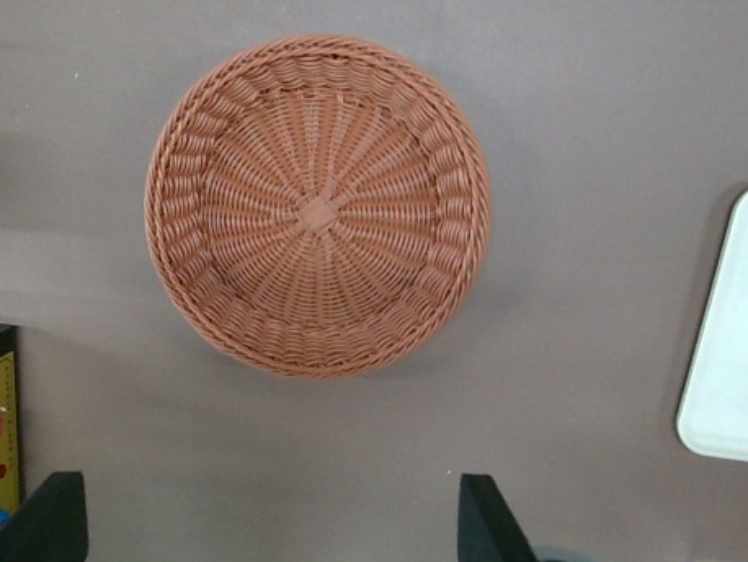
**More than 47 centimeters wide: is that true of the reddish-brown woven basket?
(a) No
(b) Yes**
(a)

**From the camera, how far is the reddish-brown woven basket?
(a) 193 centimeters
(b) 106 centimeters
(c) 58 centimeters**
(c)

